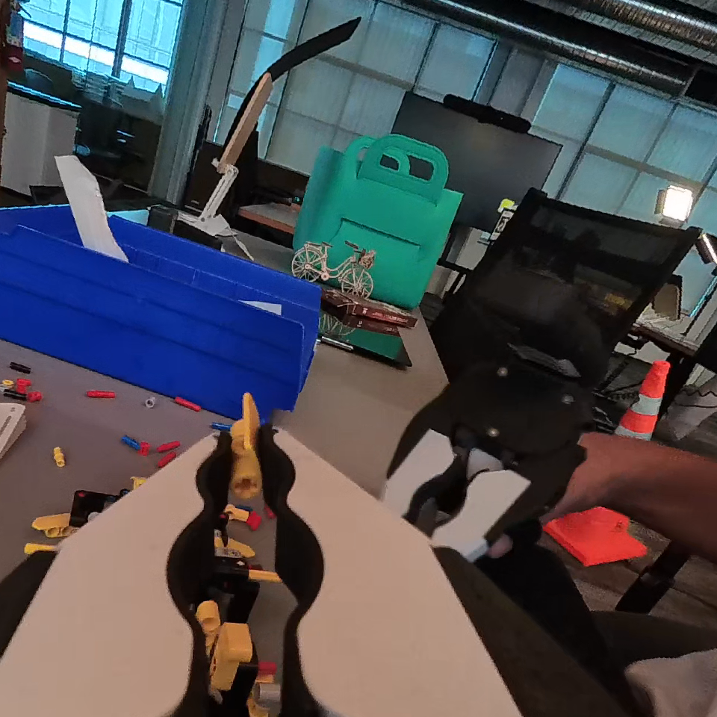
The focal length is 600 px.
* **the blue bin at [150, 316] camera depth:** 49.6 cm
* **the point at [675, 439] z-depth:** 398.9 cm
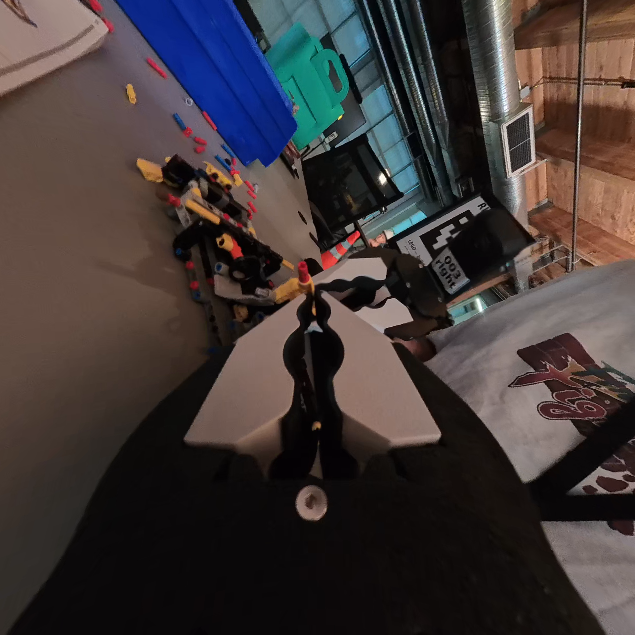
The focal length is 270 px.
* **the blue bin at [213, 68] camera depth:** 33.7 cm
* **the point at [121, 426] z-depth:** 10.9 cm
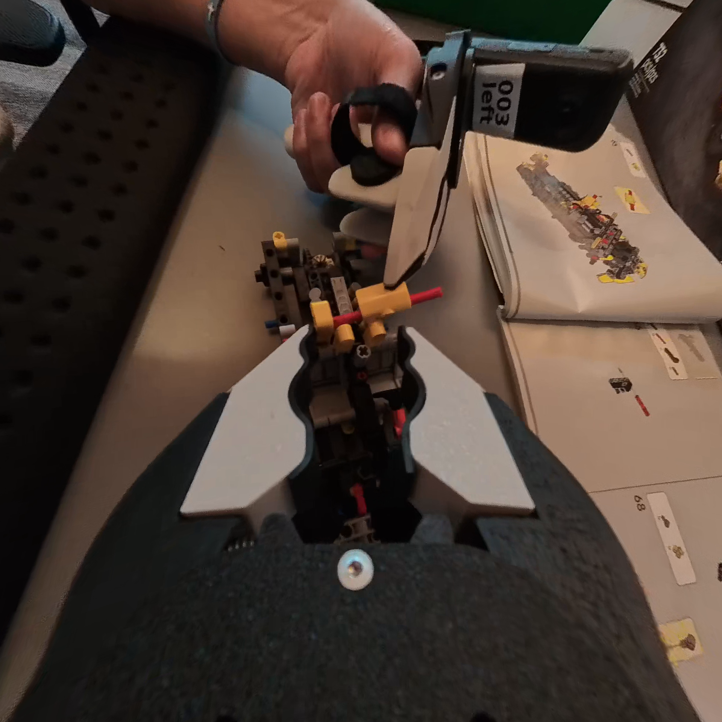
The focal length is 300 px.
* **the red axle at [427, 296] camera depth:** 14.5 cm
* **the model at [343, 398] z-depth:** 16.3 cm
